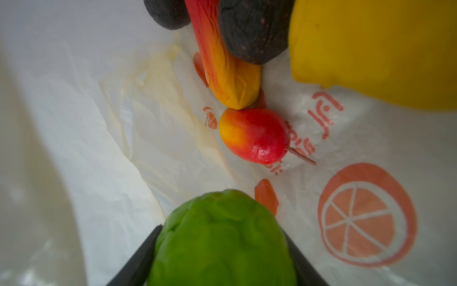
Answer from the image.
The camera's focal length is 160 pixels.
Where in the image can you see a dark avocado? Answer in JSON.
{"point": [252, 31]}
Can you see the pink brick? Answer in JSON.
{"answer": false}
